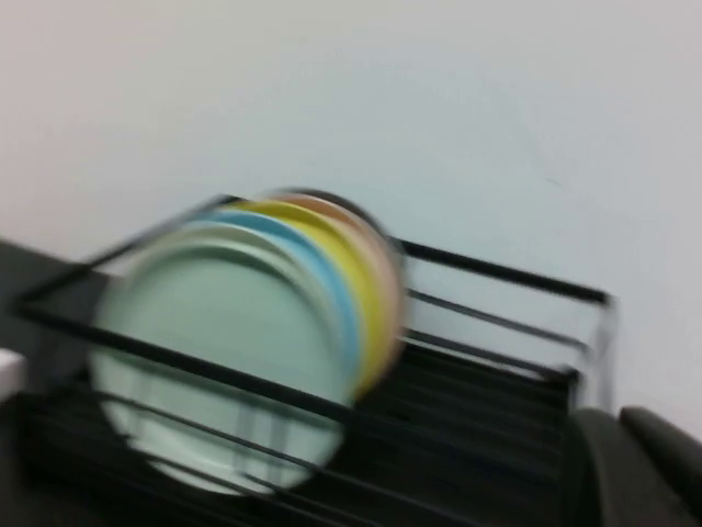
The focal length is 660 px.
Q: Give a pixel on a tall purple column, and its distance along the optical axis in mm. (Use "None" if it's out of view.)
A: None
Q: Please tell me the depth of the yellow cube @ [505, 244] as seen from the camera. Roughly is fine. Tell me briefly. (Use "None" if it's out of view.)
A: None
Q: Locate a rack and estimate the distance from the camera (mm). (Use "None" if it's out of view.)
A: [482, 405], 635 millimeters
